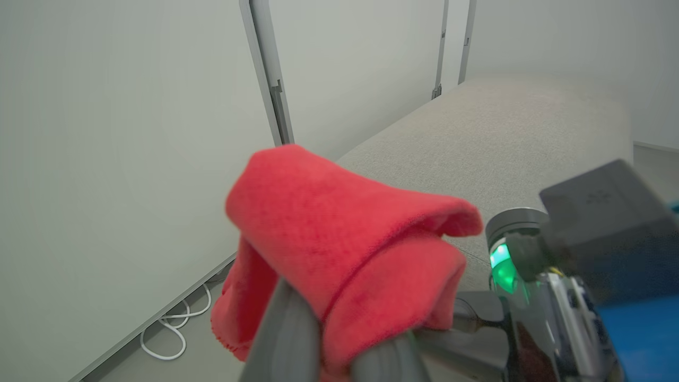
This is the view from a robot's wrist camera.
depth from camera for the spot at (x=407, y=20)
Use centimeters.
Approximately 106.4 cm.

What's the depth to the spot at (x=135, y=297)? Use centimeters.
Approximately 58.2 cm.

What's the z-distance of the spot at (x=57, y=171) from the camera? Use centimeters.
Approximately 41.8 cm.

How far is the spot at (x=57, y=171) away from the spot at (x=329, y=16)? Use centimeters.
Approximately 74.0 cm.

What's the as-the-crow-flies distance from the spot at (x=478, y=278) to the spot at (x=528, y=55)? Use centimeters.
Approximately 127.2 cm.

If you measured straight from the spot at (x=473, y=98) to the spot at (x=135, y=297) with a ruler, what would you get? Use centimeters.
Approximately 105.9 cm.

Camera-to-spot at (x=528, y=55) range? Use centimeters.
Approximately 116.0 cm.

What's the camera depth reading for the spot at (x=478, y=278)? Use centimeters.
Approximately 36.5 cm.

